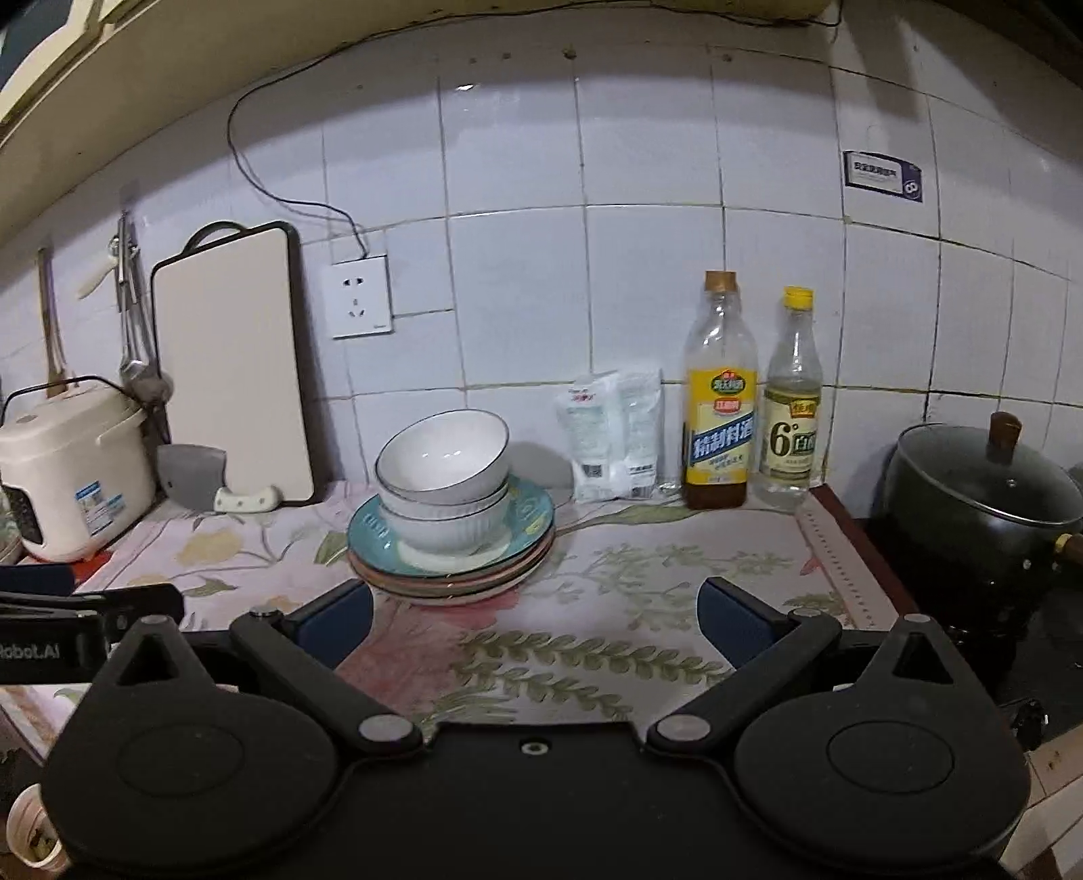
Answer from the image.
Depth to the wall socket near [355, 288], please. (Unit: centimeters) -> The depth is 54.9 cm.
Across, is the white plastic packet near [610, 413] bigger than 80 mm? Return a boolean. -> True
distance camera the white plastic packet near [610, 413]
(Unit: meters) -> Estimated at 0.551 m.
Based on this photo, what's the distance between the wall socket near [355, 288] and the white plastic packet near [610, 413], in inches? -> approx 13.2 in
